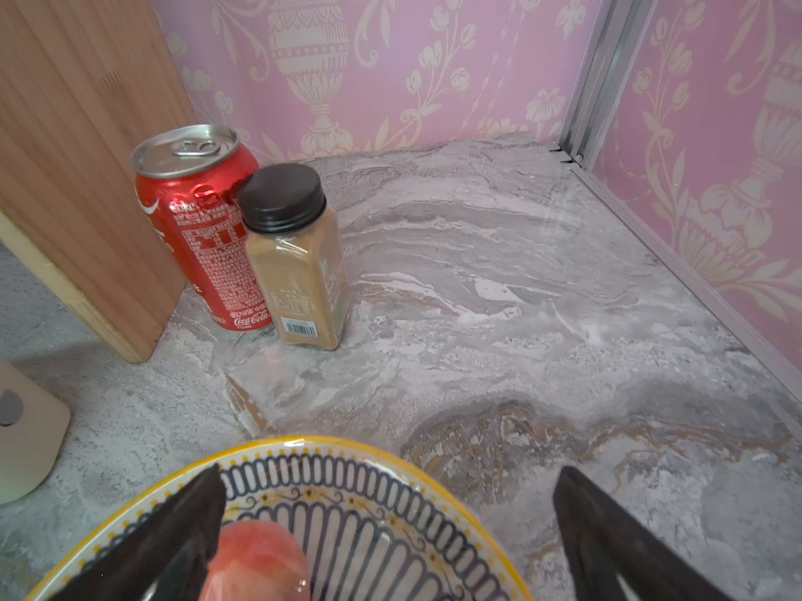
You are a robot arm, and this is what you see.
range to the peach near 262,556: 11.6 cm.
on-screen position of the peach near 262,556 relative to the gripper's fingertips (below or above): Below.
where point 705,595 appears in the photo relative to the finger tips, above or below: Below.
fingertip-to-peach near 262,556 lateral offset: Left: 4.3 cm.
